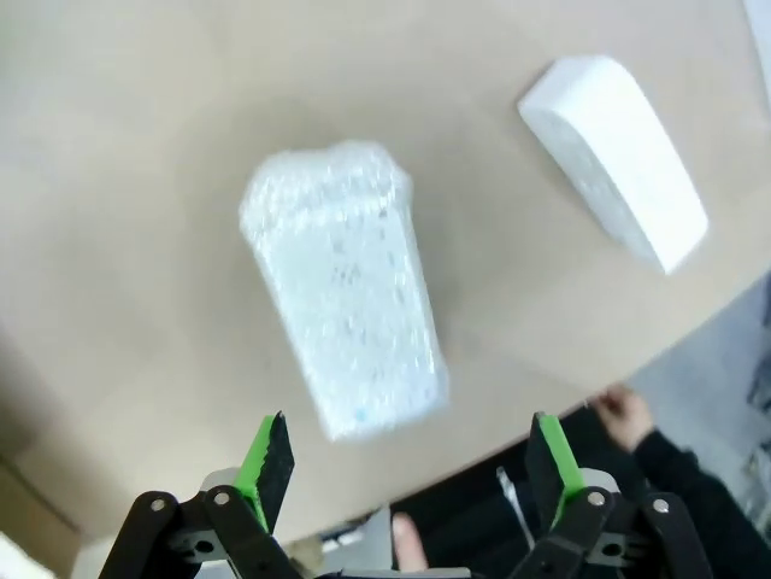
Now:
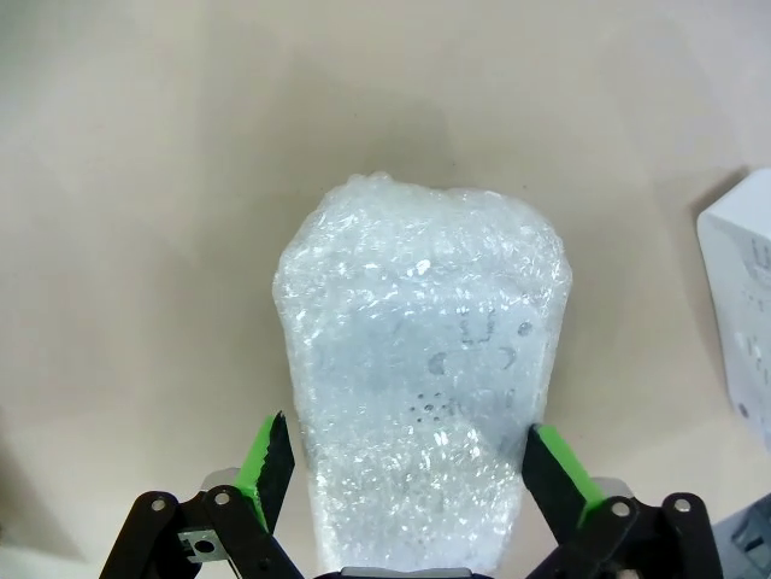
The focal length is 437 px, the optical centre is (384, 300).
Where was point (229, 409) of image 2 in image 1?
[233, 332]
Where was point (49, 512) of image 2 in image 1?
[116, 483]
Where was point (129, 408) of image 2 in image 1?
[164, 357]
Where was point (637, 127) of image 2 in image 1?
[452, 63]
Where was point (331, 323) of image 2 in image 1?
[275, 237]
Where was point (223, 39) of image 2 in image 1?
[166, 91]
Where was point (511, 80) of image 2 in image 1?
[353, 63]
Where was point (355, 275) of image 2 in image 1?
[281, 206]
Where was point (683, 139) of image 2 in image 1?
[493, 59]
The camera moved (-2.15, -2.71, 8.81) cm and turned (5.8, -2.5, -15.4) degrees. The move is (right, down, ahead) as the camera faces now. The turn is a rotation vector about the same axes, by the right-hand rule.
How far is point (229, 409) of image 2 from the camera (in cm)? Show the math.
Match in image 1: (233, 332)
Lens distortion: too large to triangulate
Estimated depth: about 18.7 cm
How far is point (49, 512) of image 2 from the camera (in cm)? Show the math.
Match in image 1: (116, 483)
Lens distortion: too large to triangulate
Estimated depth: about 22.2 cm
